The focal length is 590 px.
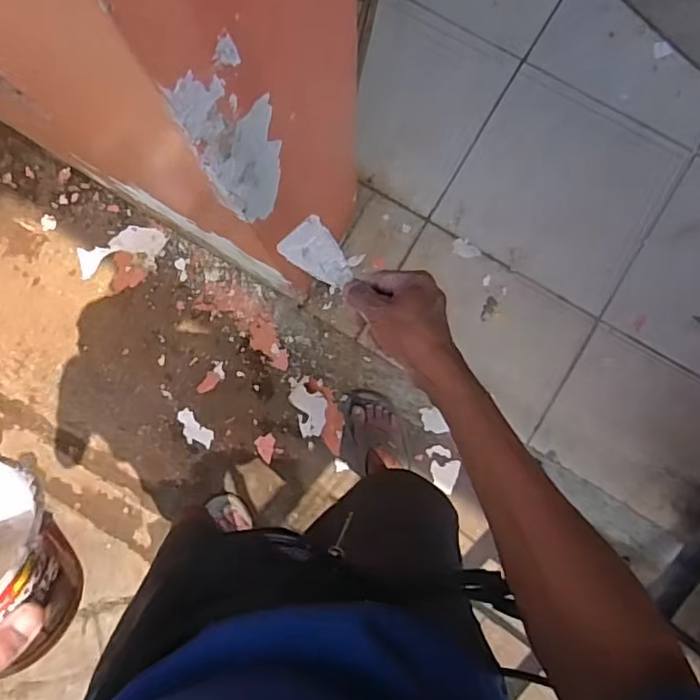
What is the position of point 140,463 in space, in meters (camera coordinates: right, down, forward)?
(-0.460, 0.245, 1.285)

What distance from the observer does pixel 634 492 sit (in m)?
1.225

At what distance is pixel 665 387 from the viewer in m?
1.249

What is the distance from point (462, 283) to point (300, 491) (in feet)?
1.849

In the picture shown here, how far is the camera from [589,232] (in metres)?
1.241

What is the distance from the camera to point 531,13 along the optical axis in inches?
50.00

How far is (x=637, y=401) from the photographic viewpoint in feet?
4.083

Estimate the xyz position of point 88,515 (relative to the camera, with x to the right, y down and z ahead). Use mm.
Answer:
(-559, 349, 1254)

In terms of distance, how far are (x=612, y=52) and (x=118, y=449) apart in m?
1.395

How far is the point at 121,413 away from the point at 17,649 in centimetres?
103.0

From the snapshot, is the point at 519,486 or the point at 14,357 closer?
the point at 519,486

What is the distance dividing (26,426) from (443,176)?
1074 millimetres

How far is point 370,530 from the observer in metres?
0.832

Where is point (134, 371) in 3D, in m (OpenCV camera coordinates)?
(-0.483, 0.044, 1.297)

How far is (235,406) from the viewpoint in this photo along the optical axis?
1.295m

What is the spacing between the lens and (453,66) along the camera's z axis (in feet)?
4.050

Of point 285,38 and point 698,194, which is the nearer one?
point 285,38

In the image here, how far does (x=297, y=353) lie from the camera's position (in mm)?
1277

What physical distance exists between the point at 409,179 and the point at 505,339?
1.306ft

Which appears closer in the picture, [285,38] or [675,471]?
[285,38]

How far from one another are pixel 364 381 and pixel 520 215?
1.597 ft
